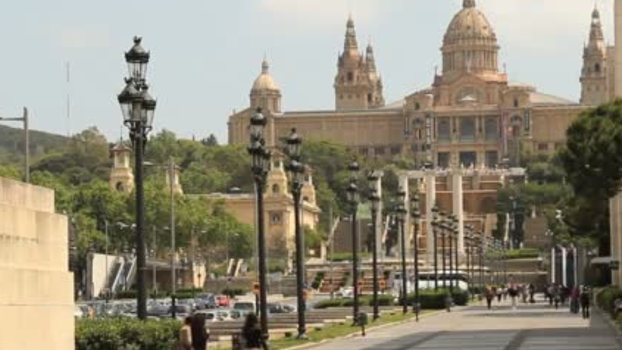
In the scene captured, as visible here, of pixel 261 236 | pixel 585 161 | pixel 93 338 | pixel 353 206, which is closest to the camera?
pixel 93 338

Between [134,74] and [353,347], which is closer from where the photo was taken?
[134,74]

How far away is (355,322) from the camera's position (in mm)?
65098

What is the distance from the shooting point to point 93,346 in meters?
32.6

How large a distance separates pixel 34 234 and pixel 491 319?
53.2 meters

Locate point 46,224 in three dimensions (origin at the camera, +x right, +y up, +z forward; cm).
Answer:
(-336, -63, 2608)

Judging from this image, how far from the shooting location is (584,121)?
262 feet

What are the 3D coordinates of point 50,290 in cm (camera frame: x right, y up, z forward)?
(-333, -148, 2628)

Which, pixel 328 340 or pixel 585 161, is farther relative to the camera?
pixel 585 161

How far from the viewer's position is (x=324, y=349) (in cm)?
4916

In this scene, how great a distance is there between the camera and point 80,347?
107 feet

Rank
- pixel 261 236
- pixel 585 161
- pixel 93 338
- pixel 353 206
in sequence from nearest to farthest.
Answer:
pixel 93 338, pixel 261 236, pixel 353 206, pixel 585 161

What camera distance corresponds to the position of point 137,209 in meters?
34.0

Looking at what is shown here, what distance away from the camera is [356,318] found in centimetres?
6298

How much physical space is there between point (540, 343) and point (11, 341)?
87.9ft

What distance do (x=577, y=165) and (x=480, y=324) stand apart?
9.83 m

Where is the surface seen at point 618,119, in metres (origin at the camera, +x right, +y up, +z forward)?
(11.34, 2.03, 75.91)

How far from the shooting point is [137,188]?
33.2 meters

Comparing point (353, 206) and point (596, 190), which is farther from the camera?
point (596, 190)

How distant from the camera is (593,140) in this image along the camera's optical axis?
75.5 m

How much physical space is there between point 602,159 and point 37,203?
166 feet

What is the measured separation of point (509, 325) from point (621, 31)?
13.4 metres

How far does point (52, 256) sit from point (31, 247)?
0.90 metres
